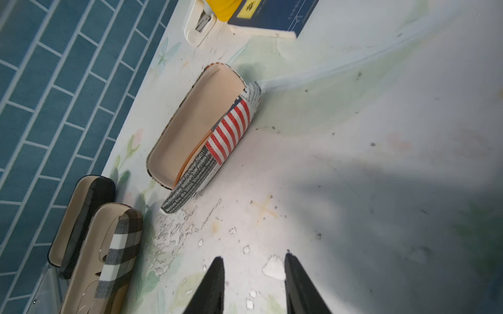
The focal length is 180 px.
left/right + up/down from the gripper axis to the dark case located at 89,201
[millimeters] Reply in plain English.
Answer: The sideways and vertical offset from the gripper's axis to the dark case located at 89,201 is 273 mm left and 101 mm down.
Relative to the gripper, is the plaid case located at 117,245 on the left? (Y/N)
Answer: Y.
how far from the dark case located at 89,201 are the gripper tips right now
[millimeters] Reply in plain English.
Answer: The straight-line distance between the gripper tips and the dark case located at 89,201 is 337 mm.
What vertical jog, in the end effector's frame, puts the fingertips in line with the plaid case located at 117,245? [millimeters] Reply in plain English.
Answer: The TCP, moving up or down in the gripper frame to center on the plaid case located at 117,245, needs to go 96 mm down.
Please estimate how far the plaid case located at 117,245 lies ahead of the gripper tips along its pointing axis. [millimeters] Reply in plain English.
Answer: Ignoring sideways offset, the plaid case located at 117,245 is ahead of the fingertips along the gripper's axis by 87 mm.
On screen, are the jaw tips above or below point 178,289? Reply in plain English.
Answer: The jaw tips appear above point 178,289 in the photo.
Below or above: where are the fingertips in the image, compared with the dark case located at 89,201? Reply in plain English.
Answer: In the image, the fingertips are below the dark case located at 89,201.
